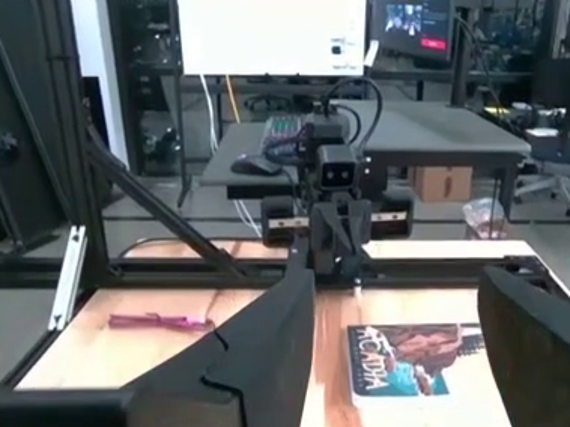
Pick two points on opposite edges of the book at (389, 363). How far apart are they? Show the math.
True span: about 14.8 cm
Opposite edges: (349, 366), (465, 358)
Apparent span = sqrt((465 - 349)^2 + (366 - 358)^2) = 116 px
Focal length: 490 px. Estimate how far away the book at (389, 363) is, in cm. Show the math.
Depth = focal length * true span / apparent span = 490 * 14.8 / 116 = 62.5 cm
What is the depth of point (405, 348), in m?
0.640
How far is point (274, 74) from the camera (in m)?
3.074
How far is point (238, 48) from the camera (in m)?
2.990
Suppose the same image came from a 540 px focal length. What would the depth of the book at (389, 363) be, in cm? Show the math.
Depth = focal length * true span / apparent span = 540 * 14.8 / 116 = 68.9 cm
